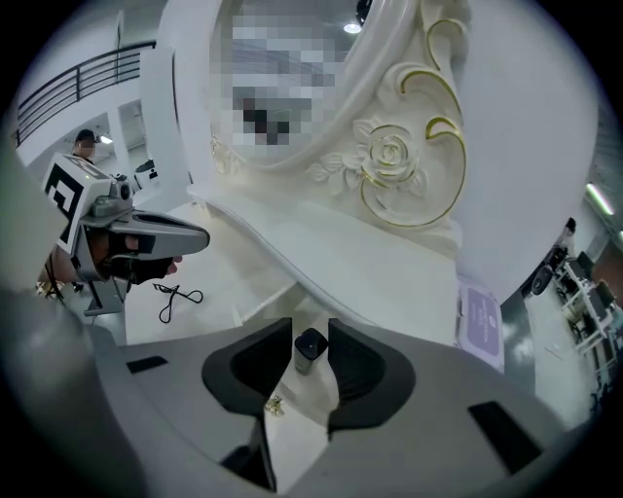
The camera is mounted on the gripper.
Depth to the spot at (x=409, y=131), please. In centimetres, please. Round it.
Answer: 11 cm
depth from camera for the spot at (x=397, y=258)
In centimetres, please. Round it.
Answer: 16 cm
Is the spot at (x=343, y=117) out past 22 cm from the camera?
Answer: no
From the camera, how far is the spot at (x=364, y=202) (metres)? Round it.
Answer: 0.19 m
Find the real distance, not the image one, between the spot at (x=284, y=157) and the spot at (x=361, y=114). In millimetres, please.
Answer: 142 mm
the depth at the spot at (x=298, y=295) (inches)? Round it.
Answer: 7 in
